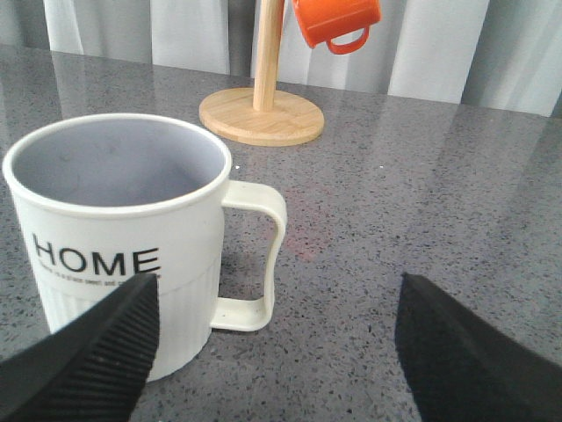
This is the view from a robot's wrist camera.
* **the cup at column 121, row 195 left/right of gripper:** left
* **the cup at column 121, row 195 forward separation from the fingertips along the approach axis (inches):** 4.1
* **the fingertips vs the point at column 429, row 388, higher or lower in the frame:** higher
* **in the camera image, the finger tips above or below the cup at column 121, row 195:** below
